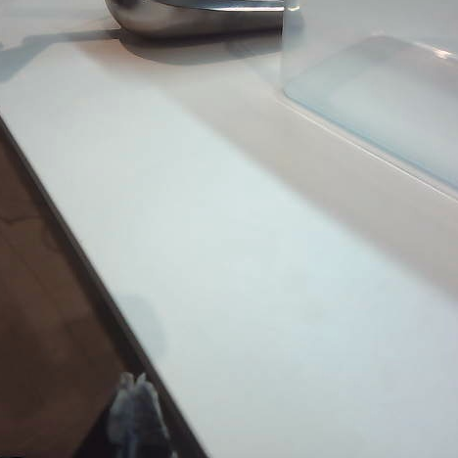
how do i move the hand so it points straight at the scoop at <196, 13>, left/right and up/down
Right by 21 mm, then up by 39 mm.
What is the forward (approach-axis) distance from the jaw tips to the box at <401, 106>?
224 mm.
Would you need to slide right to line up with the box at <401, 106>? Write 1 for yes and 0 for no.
1
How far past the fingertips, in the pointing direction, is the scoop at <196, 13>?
310 mm.
